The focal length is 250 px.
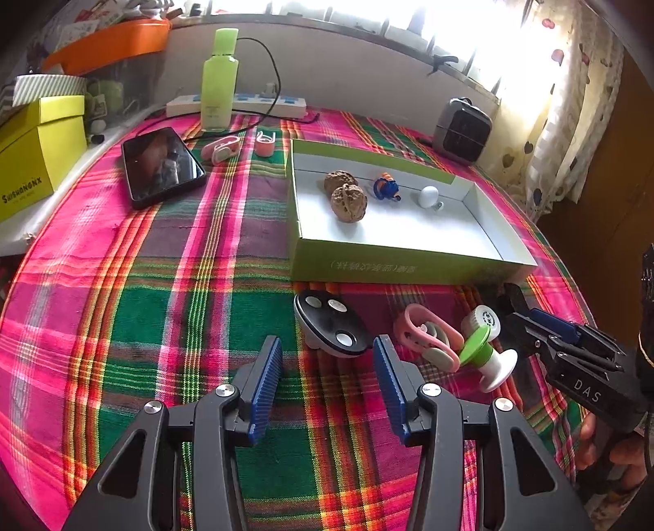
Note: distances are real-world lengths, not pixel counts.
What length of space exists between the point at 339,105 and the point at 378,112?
108 mm

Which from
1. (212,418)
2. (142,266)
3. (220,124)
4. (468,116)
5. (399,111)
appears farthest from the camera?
(399,111)

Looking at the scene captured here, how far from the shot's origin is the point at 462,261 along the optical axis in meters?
0.162

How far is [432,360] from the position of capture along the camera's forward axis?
134 millimetres

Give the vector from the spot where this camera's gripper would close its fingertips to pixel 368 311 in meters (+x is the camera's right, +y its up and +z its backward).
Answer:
(0.027, 0.013, -0.025)

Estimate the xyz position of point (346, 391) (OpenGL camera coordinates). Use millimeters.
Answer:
(10, -59, -121)

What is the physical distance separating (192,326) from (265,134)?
10.78 inches

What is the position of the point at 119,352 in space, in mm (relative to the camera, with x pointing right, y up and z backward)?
(-114, -41, -99)

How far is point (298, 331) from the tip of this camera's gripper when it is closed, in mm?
18

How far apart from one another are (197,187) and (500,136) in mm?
844

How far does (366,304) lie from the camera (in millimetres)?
160

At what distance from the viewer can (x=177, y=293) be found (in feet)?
0.433

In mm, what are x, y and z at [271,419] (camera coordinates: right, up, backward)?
(-26, -67, -104)

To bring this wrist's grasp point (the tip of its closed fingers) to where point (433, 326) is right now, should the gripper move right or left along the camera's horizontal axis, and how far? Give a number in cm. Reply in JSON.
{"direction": "right", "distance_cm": 6.6}

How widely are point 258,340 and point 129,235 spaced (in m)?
0.133

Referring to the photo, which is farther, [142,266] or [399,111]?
[399,111]

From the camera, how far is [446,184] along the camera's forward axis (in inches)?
10.88

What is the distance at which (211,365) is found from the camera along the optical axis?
11.3 cm

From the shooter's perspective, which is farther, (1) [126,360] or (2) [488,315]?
(2) [488,315]

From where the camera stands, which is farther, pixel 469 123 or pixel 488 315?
pixel 469 123

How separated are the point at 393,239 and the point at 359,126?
33.9cm

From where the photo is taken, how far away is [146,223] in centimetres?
15.8

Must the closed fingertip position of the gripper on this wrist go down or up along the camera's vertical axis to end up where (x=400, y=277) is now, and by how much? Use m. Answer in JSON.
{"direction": "up", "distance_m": 0.035}

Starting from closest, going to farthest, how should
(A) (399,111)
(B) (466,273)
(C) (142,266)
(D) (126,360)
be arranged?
(D) (126,360)
(C) (142,266)
(B) (466,273)
(A) (399,111)

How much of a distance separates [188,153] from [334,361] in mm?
244

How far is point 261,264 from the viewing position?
15.8 centimetres

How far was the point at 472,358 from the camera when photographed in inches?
4.85
